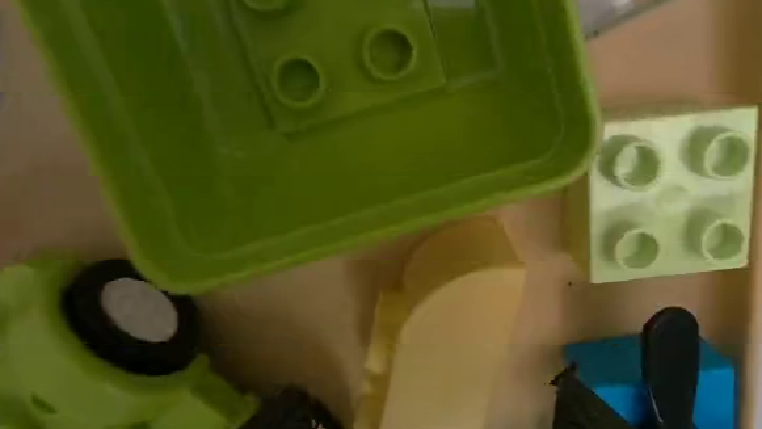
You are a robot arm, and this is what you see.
Width of the light green brick greater than 20 millimetres?
a. Yes
b. No
-> a
The light green brick is how far from the camera?
a. 51 millimetres
b. 27 millimetres
c. 96 millimetres
d. 180 millimetres
-> c
What distance is there between the black propeller near [674, 402] and the light green brick near [674, 192]?
a. 85 millimetres
b. 43 millimetres
c. 21 millimetres
d. 171 millimetres
-> b
